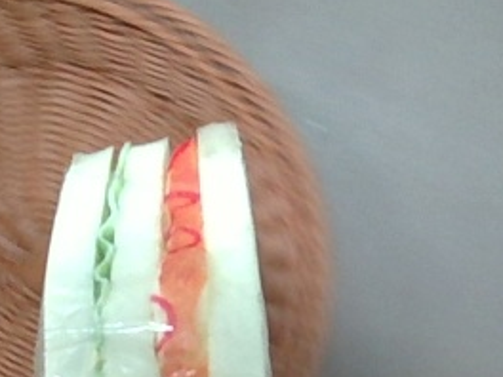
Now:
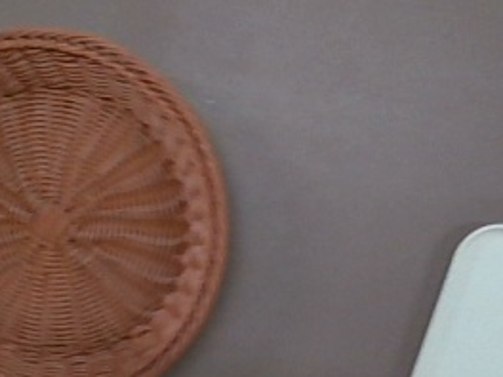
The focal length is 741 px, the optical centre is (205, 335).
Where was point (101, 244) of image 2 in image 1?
hidden
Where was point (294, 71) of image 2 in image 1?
[449, 101]
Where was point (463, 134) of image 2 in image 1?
out of view
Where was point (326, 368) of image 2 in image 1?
out of view
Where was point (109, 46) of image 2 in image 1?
[186, 20]
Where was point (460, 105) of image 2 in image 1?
out of view
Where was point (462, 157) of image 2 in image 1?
out of view
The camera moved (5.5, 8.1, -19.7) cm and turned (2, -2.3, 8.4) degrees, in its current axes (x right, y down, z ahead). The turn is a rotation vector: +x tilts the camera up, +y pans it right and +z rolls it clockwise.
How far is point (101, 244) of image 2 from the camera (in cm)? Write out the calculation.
Match in image 1: hidden, so can't triangulate
Depth ≈ 60.6 cm
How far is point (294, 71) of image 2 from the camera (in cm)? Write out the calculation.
Match in image 1: (449, 101)
Lens distortion: small
With the camera's turn undone = (449, 101) rotated by (-2, 2.3, -8.4) degrees = (444, 91)
Shift in x = 444 − 294 = 150 px
Pixels from centre = 444 − 205 = 239 px
Depth = (focal length × move right − pixels from centre × move ahead) / shift = (741 × 5.5 − 239 × (-19.7)) / 150 = (4075.5 − (-4708.3)) / 150 = 8783.8 / 150 = 58.6 cm
